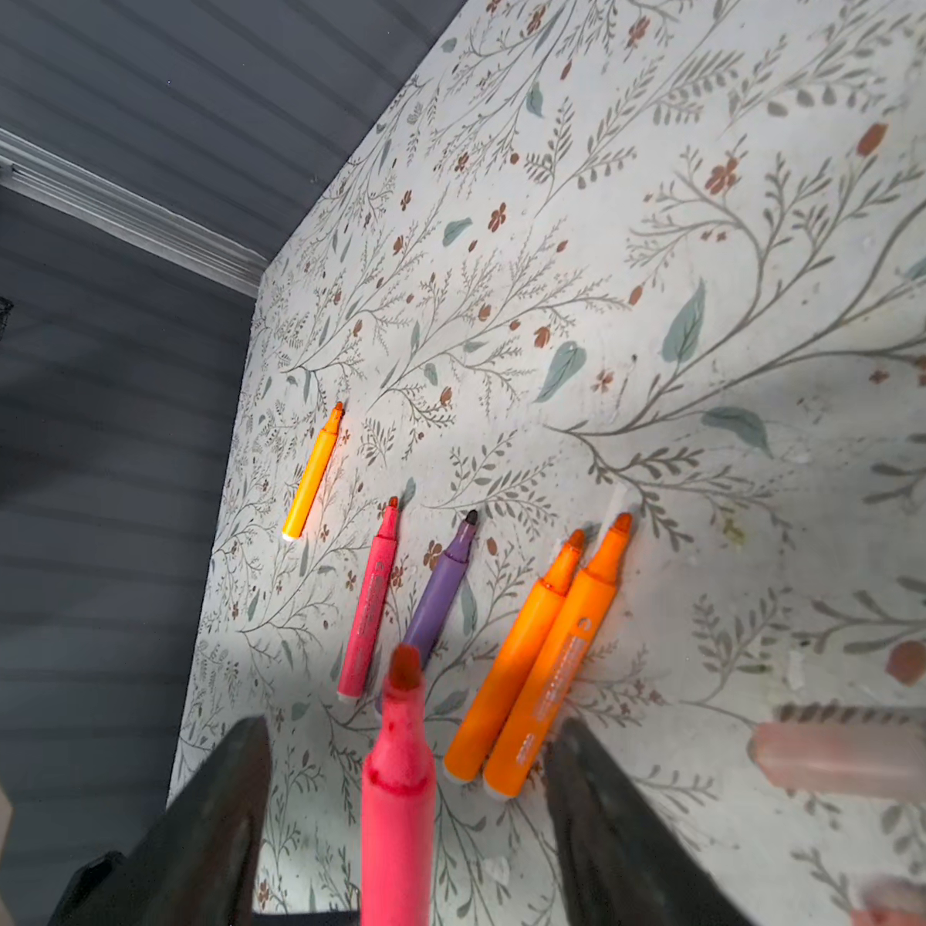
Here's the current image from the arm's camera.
If a flash went off at the camera, which object would its light reach last, the purple pen at 442,585 or the yellow-orange pen at 312,473?
the yellow-orange pen
With respect to the yellow-orange pen at 312,473, does a rightward slide of the gripper in the camera image move it away from it or toward it?
away from it
In a camera frame with z pointing forward, is the z-offset from the yellow-orange pen at 312,473 to the purple pen at 442,585 negative or positive?
negative
Coming at the yellow-orange pen at 312,473 from the side opposite the gripper: is that from the right or left in the image?
left
